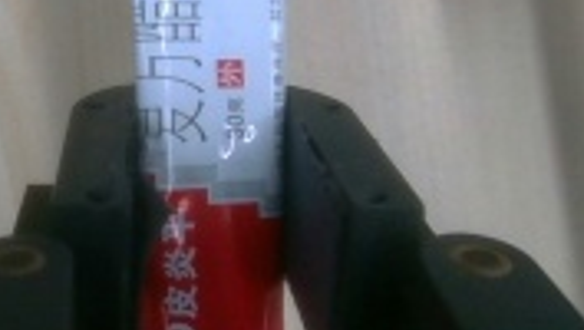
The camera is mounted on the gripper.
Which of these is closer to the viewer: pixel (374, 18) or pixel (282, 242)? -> Pixel (282, 242) is nearer.
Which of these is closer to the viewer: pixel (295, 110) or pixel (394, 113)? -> Pixel (295, 110) is nearer.
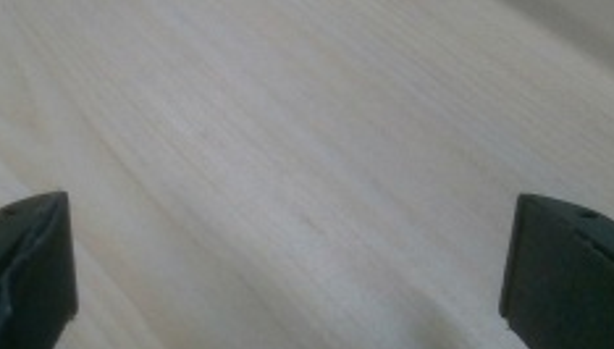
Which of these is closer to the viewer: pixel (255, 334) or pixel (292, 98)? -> Pixel (255, 334) is nearer.
